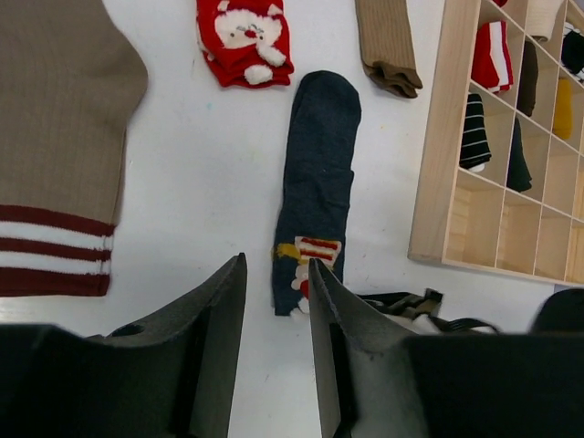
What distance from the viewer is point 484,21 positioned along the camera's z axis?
46.1 centimetres

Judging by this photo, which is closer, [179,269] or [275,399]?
[179,269]

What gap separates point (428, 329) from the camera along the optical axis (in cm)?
25.1

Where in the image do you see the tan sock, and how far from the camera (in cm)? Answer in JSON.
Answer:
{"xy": [55, 138], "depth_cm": 24.2}

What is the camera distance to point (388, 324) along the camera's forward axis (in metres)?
0.08

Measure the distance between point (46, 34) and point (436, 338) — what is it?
30.2 centimetres

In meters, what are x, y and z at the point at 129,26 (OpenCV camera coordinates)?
(-0.124, -0.150, 0.271)

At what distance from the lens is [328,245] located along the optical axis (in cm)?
36.4

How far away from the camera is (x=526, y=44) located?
1.603ft

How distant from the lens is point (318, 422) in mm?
389

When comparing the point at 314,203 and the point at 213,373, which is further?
the point at 314,203

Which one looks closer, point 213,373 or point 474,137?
point 213,373

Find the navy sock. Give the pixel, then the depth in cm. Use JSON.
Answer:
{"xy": [314, 182], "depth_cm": 35.0}

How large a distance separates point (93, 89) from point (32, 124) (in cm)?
4.6

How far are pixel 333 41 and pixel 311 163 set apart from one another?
137mm

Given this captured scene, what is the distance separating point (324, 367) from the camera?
8.5cm

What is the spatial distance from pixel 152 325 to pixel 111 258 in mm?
224

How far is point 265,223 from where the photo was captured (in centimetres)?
34.2

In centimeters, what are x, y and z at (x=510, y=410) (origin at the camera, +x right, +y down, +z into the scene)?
(1.9, 1.6, 3.0)
